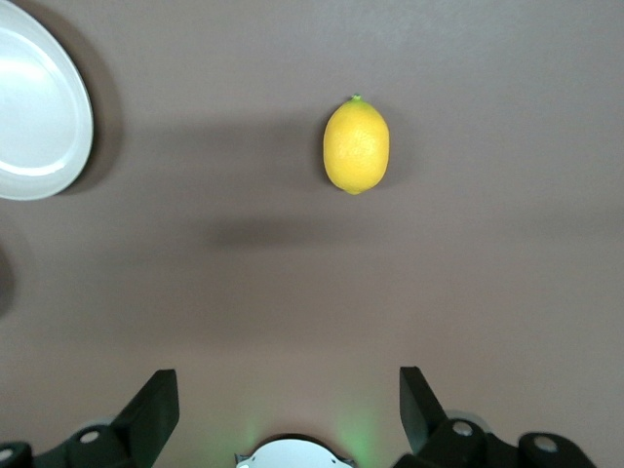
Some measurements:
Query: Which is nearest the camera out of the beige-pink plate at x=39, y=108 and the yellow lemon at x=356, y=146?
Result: The yellow lemon.
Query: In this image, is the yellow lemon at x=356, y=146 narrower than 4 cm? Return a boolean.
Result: False
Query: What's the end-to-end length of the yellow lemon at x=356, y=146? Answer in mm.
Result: 93 mm.
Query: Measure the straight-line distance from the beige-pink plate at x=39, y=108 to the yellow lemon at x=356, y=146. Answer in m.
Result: 0.334 m.
